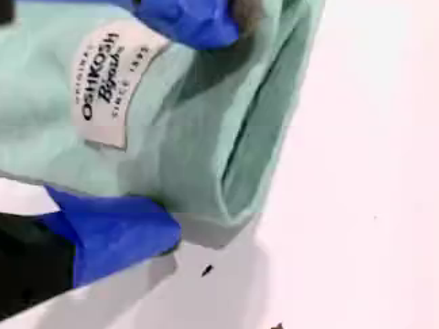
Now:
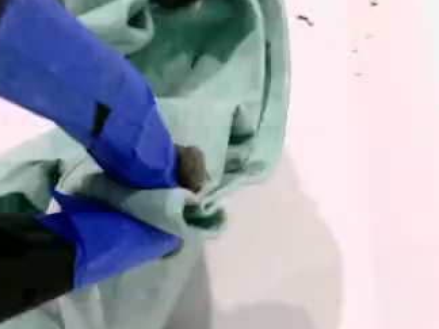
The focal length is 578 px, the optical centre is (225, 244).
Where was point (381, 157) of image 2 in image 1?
out of view
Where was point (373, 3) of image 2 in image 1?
out of view
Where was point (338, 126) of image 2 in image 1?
out of view
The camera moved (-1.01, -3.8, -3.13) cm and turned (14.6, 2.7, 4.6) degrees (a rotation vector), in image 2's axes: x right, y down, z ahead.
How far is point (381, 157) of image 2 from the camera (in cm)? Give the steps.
In image 1: out of view, so can't triangulate
Depth ≈ 17.4 cm
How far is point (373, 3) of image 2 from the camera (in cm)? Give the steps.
In image 1: out of view, so can't triangulate
Depth ≈ 20.0 cm
